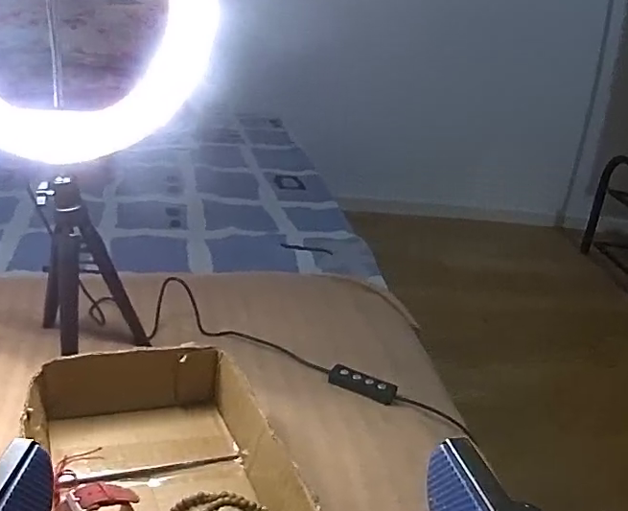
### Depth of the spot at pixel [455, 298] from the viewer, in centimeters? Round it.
It's 151 cm away.

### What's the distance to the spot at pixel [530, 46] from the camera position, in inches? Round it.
Depth: 72 in.

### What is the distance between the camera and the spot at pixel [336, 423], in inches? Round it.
Around 21 in.

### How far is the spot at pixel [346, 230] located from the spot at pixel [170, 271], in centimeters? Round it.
The distance is about 33 cm.

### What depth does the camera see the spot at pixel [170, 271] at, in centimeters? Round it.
About 77 cm.

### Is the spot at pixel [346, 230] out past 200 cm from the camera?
no

